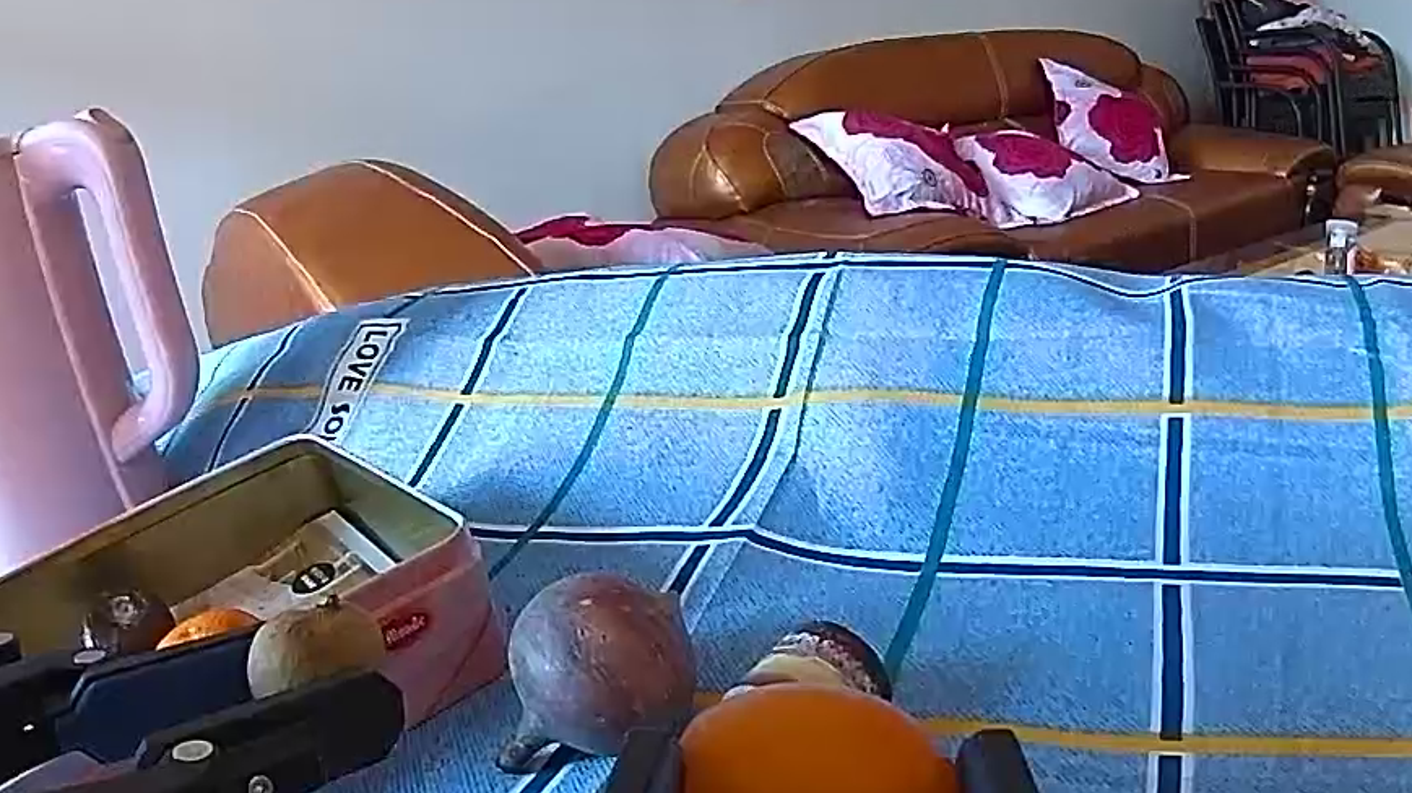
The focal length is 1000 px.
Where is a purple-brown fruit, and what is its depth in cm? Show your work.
Position in the image: (597, 644)
Endpoints: (513, 680), (690, 646)
Apparent size = √((690 - 513)² + (680 - 646)²) = 180 px
Actual size ≈ 4.6 cm
Distance = focal length · actual size / apparent size = 1000 · 4.6 / 180 = 25.6 cm
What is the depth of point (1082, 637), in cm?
27.4
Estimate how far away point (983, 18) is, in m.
3.062
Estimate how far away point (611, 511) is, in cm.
37.3
